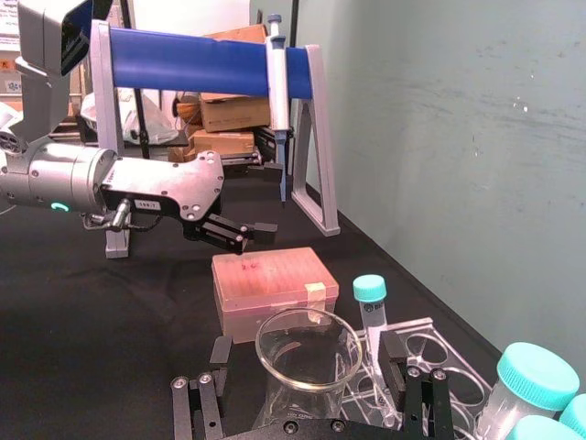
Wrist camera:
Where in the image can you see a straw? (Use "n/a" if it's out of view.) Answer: n/a
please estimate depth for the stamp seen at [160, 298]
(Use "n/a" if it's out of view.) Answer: n/a
